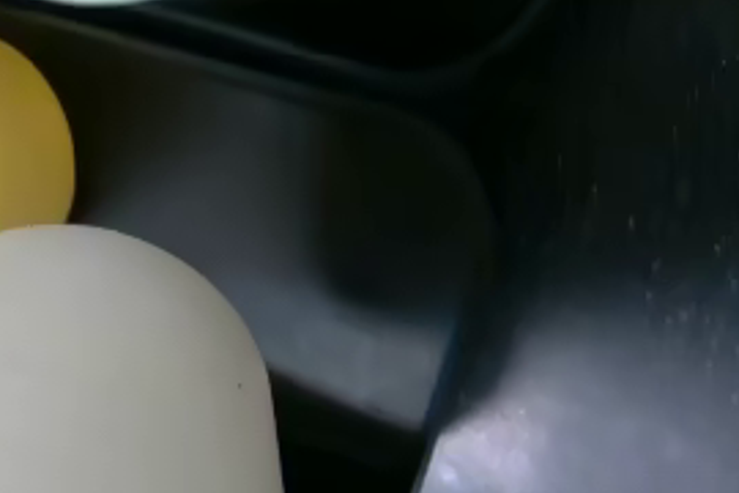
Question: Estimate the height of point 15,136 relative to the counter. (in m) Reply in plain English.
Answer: Relative to the counter, the height of point 15,136 is 0.026m.

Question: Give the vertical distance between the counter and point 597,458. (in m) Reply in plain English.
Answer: Point 597,458 is 0.000m above the counter.

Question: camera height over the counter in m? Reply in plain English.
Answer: The lens's height over the counter is 0.178m.

